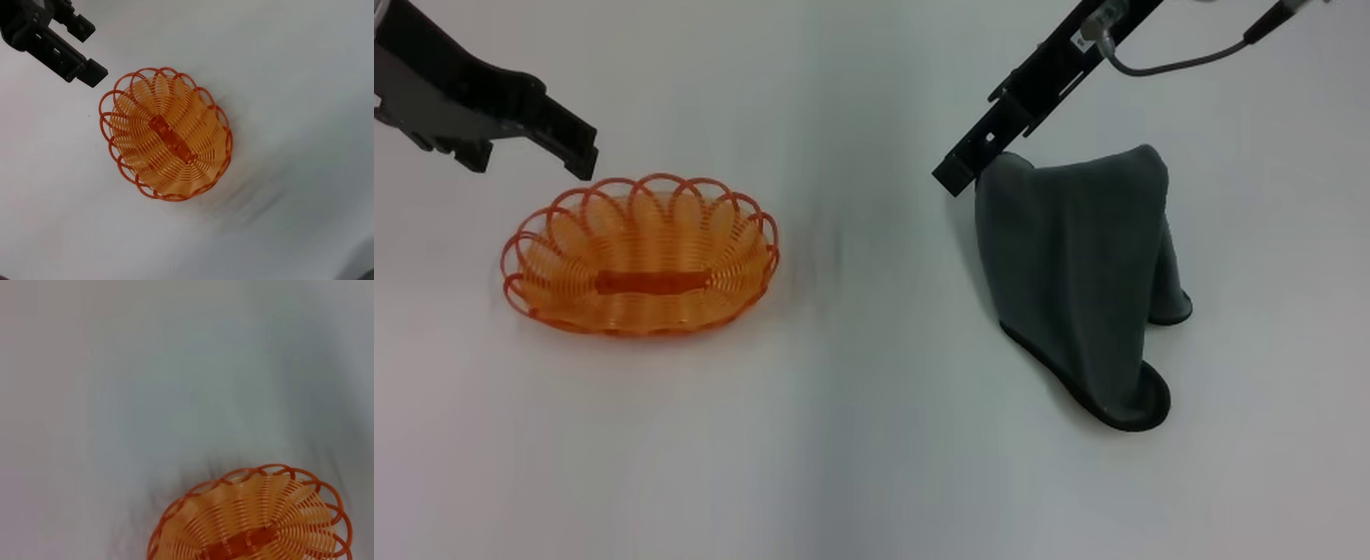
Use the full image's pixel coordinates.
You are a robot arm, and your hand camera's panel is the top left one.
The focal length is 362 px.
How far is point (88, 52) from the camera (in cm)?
41.1
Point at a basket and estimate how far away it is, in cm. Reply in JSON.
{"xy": [166, 140], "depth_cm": 34.3}
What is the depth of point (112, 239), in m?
0.371
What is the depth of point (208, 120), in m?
0.346
